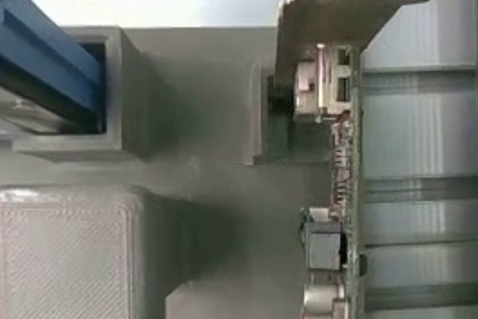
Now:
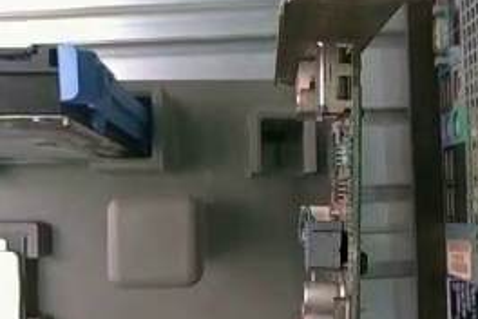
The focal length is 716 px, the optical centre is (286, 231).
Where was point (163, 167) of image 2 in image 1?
[124, 148]
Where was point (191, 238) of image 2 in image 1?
[140, 268]
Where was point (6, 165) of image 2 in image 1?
out of view
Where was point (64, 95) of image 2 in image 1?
out of view
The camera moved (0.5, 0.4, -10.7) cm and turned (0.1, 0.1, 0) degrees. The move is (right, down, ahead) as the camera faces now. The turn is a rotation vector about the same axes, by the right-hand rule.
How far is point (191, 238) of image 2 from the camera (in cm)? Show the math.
Same point in image 1: (140, 268)
Lens distortion: small
Without the rotation = (140, 268) rotated by (-0.1, -0.1, 0) degrees = (139, 269)
Disparity in x = 139 - 191 = -52 px
Pixels from centre = 139 - 286 = -147 px
Depth = (focal length × move right - pixels from centre × move ahead) / disparity = (716 × 0.5 - (-147) × (-10.7)) / (-52) = (358 - 1572.9) / (-52) = -1214.9 / (-52) = 23.4 cm
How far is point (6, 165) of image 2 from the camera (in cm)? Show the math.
Same point in image 1: out of view, so can't triangulate
Estimated depth ≈ 35.9 cm
